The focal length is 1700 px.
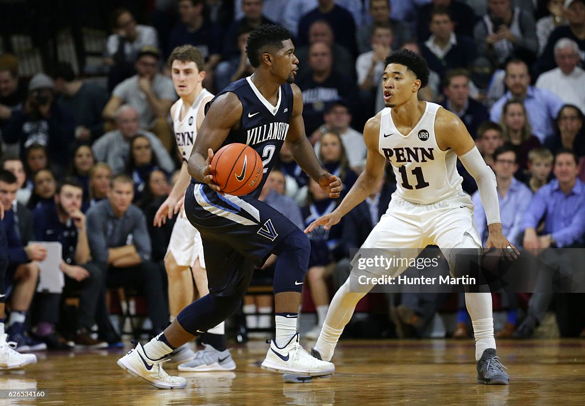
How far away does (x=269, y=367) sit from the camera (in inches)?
362

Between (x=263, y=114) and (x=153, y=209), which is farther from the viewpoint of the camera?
(x=153, y=209)

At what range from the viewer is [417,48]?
21.2 m

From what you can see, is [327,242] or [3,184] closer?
[3,184]

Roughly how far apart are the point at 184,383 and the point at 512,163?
886 centimetres

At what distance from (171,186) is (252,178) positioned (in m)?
10.7

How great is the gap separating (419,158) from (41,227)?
8.54 meters

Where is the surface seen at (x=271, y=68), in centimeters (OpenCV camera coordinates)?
(-12, -75, 947)

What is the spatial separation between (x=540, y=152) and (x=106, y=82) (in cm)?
947

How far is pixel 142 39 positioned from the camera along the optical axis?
2459 cm

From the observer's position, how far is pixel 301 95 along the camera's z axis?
10.0 metres

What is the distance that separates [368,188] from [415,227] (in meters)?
0.54

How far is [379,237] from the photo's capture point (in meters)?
10.4

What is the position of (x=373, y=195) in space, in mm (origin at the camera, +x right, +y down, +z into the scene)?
(891, -85, 18703)

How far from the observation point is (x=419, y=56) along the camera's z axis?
10.5 m

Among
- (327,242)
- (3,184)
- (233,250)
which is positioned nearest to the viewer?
(233,250)

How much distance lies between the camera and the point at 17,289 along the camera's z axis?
1639 cm

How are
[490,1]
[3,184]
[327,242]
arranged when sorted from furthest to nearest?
[490,1] > [327,242] > [3,184]

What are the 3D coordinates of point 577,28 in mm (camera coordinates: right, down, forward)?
(3477, -2124, 20719)

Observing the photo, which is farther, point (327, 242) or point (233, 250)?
point (327, 242)

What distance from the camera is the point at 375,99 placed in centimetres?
2141

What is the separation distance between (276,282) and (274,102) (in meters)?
1.06

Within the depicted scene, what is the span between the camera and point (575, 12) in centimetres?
2059
